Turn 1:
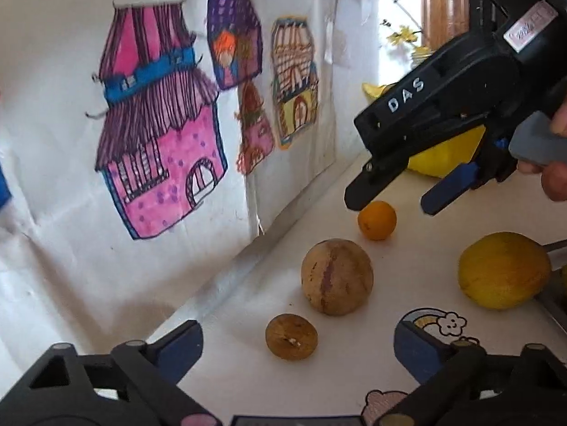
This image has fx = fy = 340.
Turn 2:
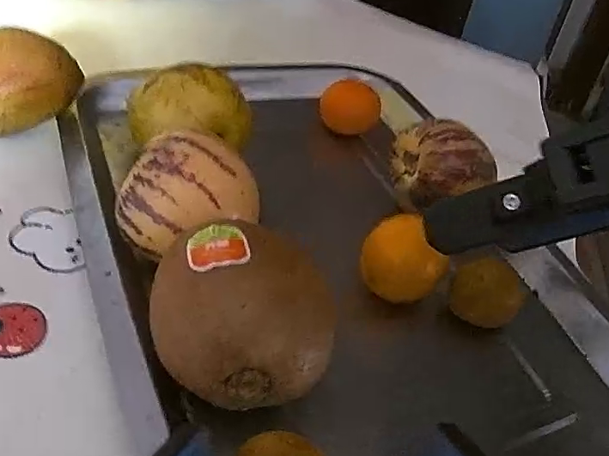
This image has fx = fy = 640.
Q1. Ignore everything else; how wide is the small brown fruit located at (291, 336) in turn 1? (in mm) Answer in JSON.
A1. {"estimate_mm": 29}

